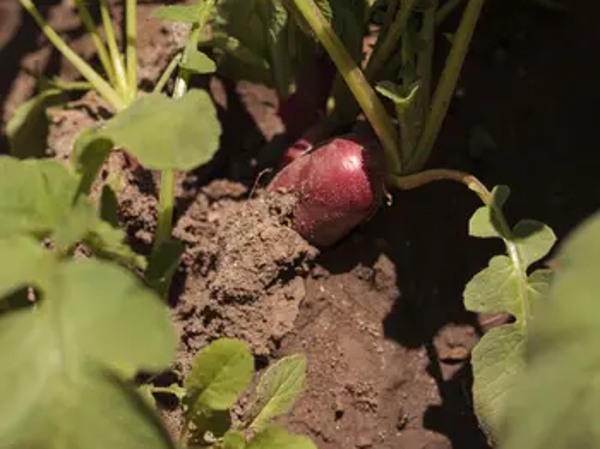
In this image, is the red radish @ 335,187 narrower than 0.056 metres? Write 1 for yes and 0 for no.
Answer: 1
If I'm looking through this camera, how far away is the seedling @ 252,425, in meters?
Answer: 0.439
